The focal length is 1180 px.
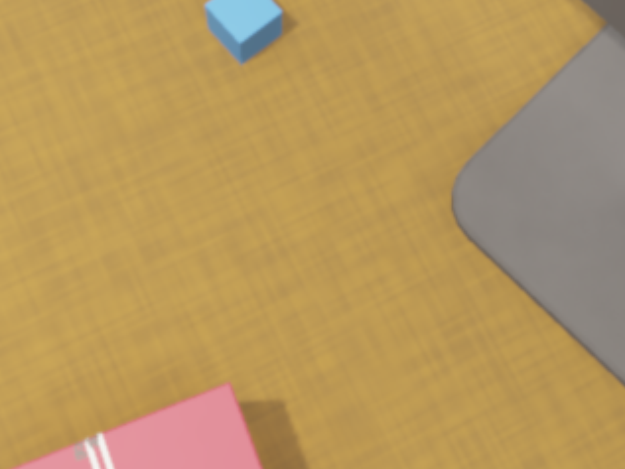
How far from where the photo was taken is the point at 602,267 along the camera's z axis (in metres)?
0.536

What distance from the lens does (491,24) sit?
1.897 ft

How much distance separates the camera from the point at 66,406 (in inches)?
20.64

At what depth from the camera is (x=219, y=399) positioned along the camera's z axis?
1.525 feet

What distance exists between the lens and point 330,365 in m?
0.532

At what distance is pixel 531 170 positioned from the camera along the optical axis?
1.798 feet

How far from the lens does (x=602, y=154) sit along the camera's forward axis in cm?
55.1
